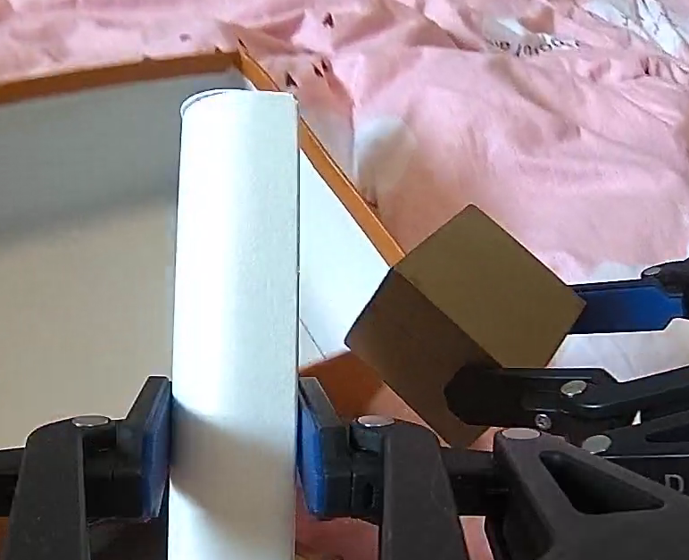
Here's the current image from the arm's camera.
camera to the flat white box at <236, 281> distance pls
Approximately 13.6 cm.
camera to the bed at <415, 13> distance pls
Approximately 54.6 cm.
camera to the spot at pixel <37, 502> distance pls
Approximately 7.3 cm.
camera to the spot at pixel <230, 258> distance pls
Approximately 13.7 cm.
camera to the spot at pixel <508, 505> distance pls
Approximately 9.2 cm.
camera to the spot at pixel <361, 495> distance pls
Approximately 10.4 cm.
Camera-to-spot at pixel <350, 125> range?
Depth: 50.0 cm.
